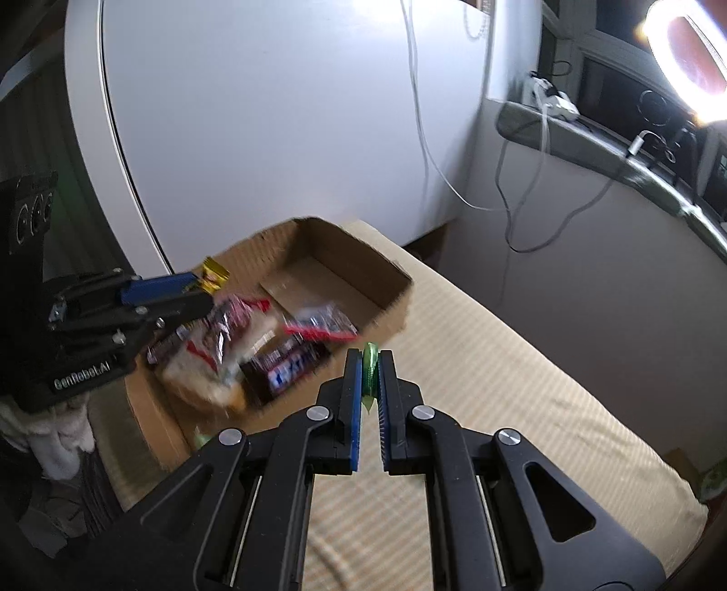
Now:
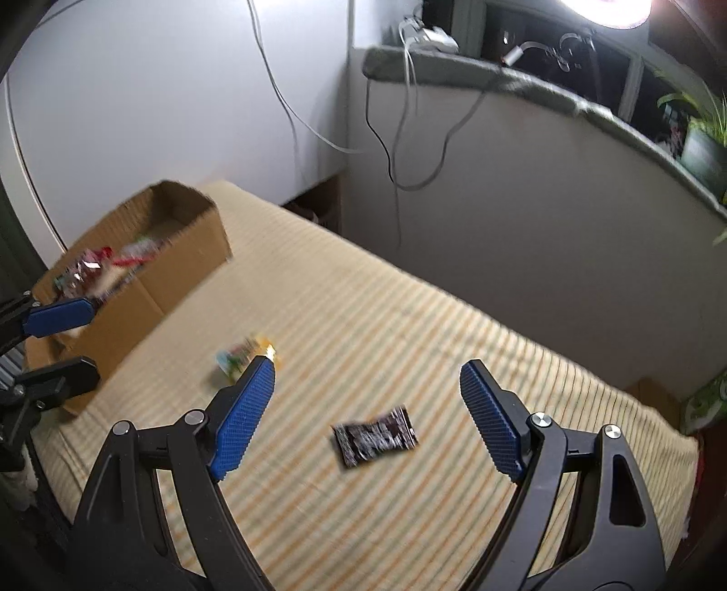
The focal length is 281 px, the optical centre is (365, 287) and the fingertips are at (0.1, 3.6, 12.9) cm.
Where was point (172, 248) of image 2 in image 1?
[377, 329]
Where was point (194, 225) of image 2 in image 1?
[397, 304]
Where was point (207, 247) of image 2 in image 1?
[394, 321]
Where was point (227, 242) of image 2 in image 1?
[405, 313]
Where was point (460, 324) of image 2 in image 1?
[591, 414]
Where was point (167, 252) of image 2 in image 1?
[372, 332]
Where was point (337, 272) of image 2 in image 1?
[510, 361]
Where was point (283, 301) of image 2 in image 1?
[468, 387]
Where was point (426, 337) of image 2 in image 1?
[572, 425]
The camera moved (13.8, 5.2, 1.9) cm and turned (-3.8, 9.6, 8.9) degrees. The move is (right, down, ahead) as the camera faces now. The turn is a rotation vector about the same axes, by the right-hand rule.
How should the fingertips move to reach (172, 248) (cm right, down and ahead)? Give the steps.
Same point in image 1: (377, 329)
Lens distortion: too large to triangulate
Depth: about 19.7 cm
Right of the camera: about -16.4 cm
Down from the camera: about -3.4 cm
Offset = (right, down, depth) - fingertips = (-16.4, -3.4, 19.7) - (0.1, 3.6, 12.9) = (-16.5, -7.0, 6.8) cm
Between the fingers? no
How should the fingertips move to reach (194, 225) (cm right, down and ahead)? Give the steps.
Same point in image 1: (397, 304)
Lens distortion: too large to triangulate
Depth: about 20.9 cm
Right of the camera: about -15.0 cm
Down from the camera: about -5.5 cm
Offset = (right, down, depth) - fingertips = (-15.0, -5.5, 20.9) - (0.1, 3.6, 12.9) = (-15.1, -9.1, 8.0) cm
Between the fingers? no
